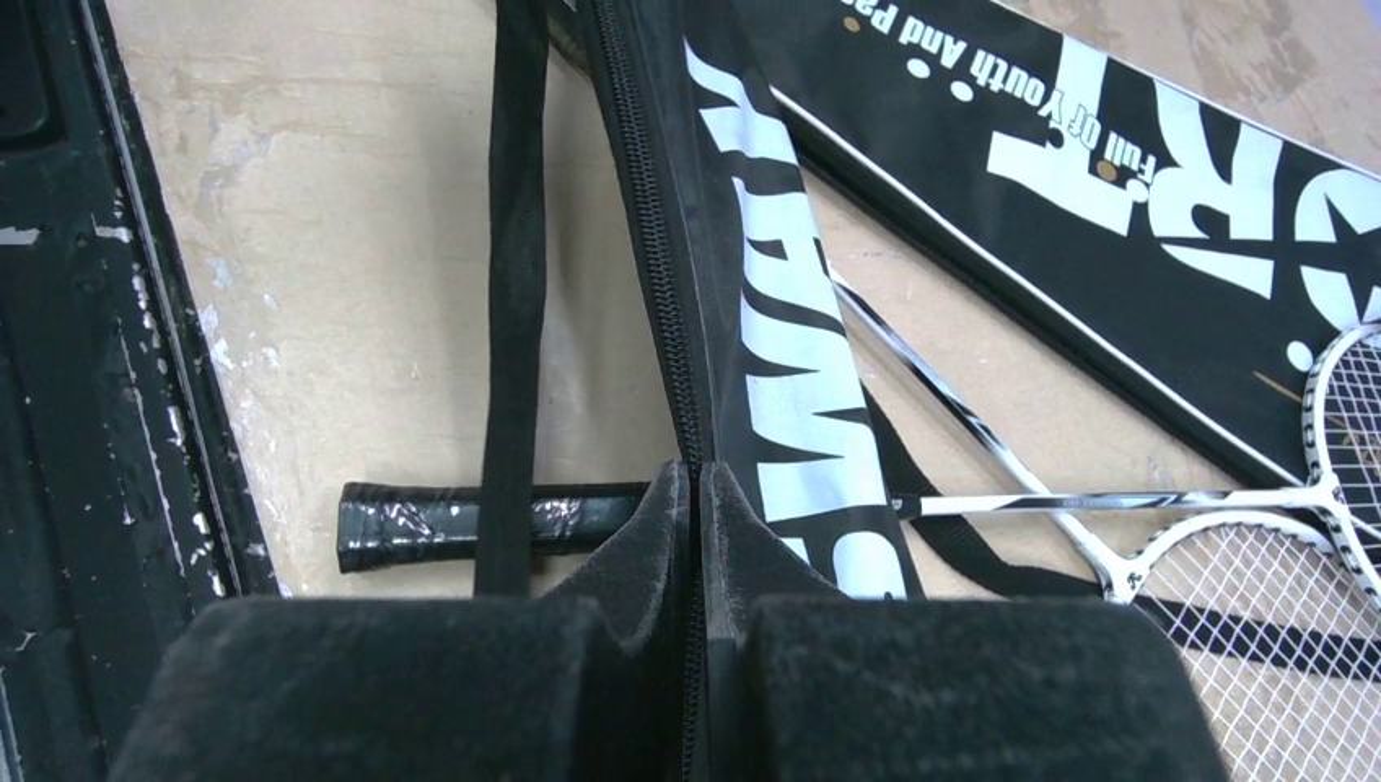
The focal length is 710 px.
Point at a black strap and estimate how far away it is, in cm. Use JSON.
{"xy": [520, 44], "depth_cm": 29.0}
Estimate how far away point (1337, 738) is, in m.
0.313
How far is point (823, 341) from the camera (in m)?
0.217
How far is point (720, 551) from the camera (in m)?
0.094
